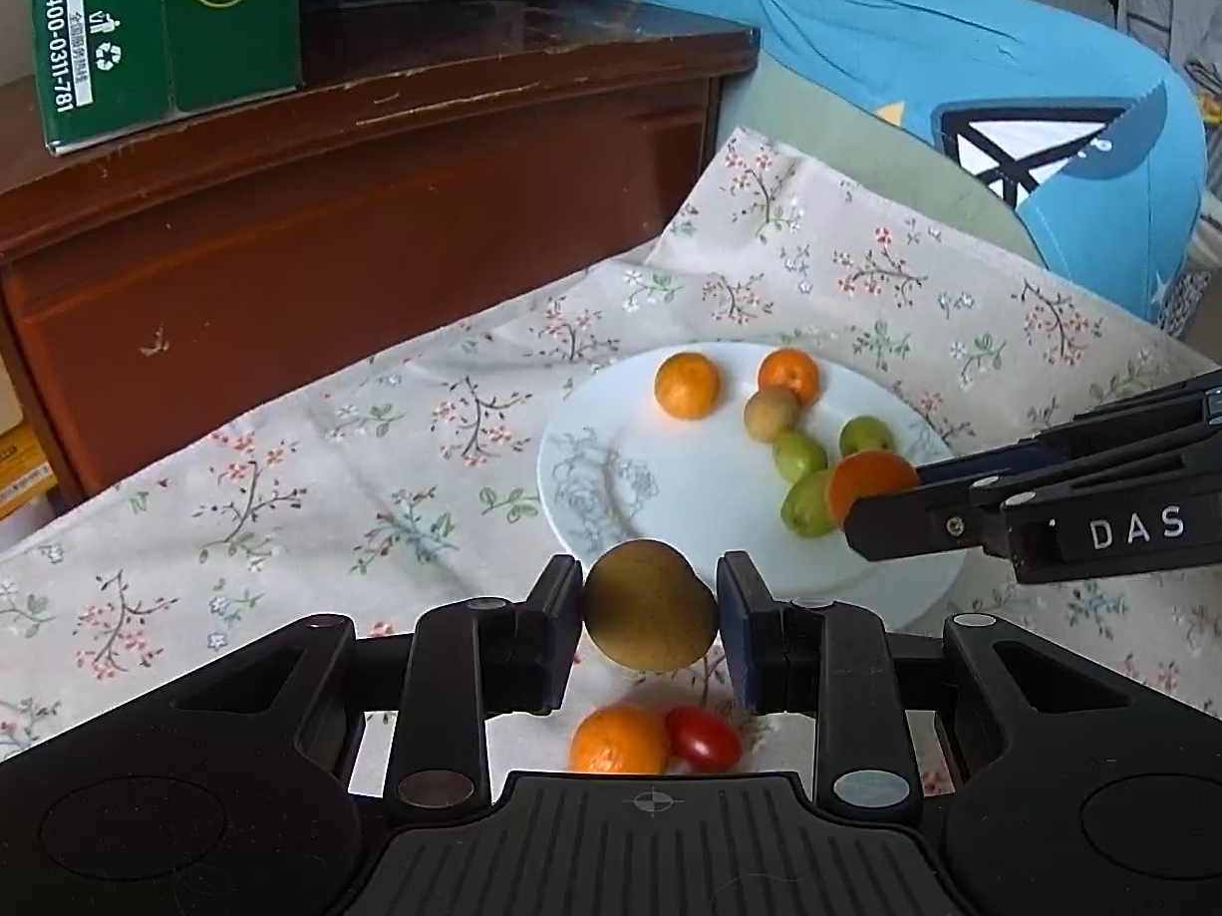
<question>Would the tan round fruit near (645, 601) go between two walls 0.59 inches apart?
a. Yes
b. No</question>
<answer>b</answer>
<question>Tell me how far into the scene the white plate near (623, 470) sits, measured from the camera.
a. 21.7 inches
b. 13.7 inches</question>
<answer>b</answer>
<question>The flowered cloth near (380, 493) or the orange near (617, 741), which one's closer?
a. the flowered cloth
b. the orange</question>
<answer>b</answer>
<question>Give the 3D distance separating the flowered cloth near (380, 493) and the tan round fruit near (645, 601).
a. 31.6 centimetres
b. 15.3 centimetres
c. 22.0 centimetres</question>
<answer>c</answer>
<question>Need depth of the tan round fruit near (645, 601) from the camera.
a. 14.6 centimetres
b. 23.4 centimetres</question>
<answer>a</answer>
